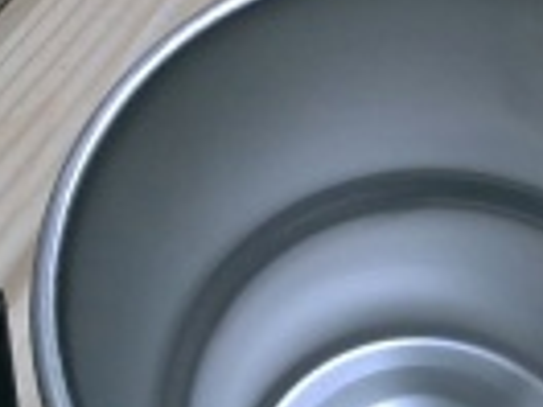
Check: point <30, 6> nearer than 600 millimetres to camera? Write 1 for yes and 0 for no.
1

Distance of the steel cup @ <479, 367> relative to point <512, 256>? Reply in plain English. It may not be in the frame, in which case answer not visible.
The direct distance between point <512, 256> and the steel cup @ <479, 367> works out to 20 millimetres.

